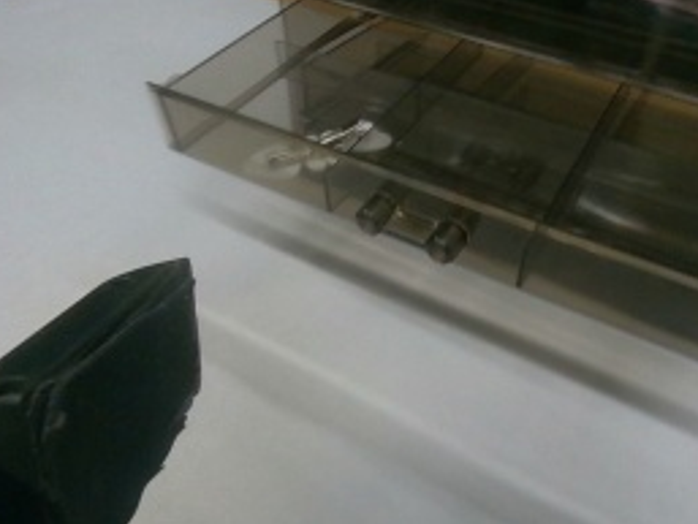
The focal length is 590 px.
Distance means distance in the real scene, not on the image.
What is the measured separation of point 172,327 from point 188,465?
0.155m

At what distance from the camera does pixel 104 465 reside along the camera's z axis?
0.068 metres

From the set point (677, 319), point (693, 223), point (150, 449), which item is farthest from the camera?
point (693, 223)

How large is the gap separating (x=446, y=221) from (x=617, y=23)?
0.644 feet

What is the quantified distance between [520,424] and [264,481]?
9.6 cm

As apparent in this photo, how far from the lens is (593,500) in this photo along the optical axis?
0.650 feet

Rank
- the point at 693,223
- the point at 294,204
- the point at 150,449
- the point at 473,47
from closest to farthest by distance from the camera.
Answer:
the point at 150,449 < the point at 693,223 < the point at 473,47 < the point at 294,204

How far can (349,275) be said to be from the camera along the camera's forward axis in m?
0.280

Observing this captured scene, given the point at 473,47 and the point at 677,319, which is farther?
the point at 473,47

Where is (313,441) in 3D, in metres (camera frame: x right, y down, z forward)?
(-0.012, 0.066, 0.221)

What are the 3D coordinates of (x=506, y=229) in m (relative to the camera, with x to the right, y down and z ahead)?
(0.047, -0.010, 0.171)

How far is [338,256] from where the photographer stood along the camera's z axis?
28.9cm

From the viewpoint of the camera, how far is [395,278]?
10.94 inches

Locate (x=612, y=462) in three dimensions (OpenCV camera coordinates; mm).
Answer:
(96, 73, 207)

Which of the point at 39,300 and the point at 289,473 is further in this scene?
the point at 39,300

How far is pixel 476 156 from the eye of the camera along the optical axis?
0.826ft

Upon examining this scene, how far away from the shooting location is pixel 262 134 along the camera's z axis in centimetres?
20.2

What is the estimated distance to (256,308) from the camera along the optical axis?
268mm

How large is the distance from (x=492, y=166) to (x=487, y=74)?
0.127 feet

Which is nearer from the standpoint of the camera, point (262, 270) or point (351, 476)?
point (351, 476)

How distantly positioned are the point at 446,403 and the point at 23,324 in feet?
0.600

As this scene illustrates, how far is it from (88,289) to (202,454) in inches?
4.15

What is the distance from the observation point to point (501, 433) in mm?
219
